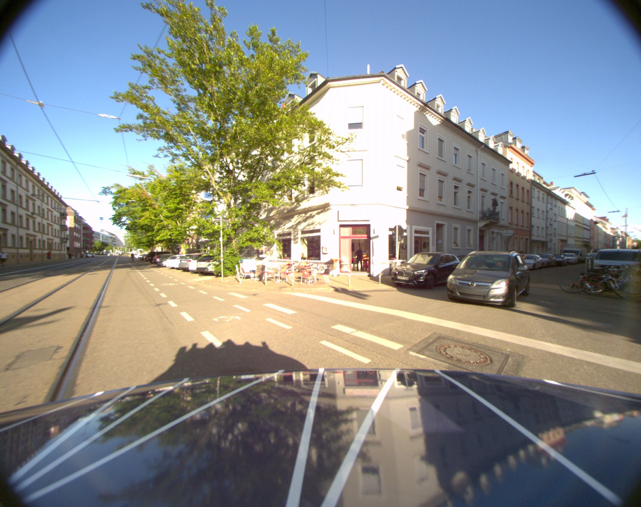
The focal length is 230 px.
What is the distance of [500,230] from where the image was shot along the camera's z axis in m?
25.0

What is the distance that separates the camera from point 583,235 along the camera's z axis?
189ft

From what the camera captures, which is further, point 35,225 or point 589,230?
point 589,230

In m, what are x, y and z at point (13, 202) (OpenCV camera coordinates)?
(-43.02, -7.44, 31.45)

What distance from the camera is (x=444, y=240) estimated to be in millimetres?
18747

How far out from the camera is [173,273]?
62.8ft

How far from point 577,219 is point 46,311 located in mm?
82937

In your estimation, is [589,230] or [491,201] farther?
[589,230]

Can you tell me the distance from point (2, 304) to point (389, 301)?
506 inches

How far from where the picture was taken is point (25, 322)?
556cm

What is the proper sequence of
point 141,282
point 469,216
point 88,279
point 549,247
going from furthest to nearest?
point 549,247 → point 469,216 → point 88,279 → point 141,282

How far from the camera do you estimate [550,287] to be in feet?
37.0

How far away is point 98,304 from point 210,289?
4246 millimetres

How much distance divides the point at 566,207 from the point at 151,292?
2629 inches

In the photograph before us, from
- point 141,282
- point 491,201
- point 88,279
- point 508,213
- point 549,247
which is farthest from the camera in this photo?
point 549,247

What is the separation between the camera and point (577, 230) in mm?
52950

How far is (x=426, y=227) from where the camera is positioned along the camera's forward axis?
16642mm

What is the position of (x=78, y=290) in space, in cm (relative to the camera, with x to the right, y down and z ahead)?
(-1098, 155, 1016)

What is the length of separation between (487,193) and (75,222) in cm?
11635

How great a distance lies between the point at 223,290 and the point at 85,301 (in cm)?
456

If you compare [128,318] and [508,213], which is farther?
[508,213]

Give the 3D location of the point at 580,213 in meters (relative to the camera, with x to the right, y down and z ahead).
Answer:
(62.27, -10.25, 54.19)

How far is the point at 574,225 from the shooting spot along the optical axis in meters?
50.6
